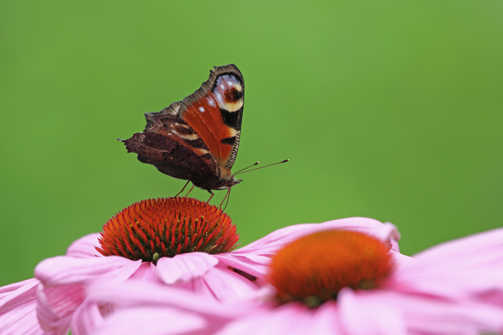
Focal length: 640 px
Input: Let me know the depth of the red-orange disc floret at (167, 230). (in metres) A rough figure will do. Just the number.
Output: 0.15
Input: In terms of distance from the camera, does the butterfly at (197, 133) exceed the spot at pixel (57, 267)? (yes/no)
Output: yes
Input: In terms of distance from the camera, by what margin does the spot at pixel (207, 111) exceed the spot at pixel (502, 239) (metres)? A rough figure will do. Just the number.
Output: 0.07
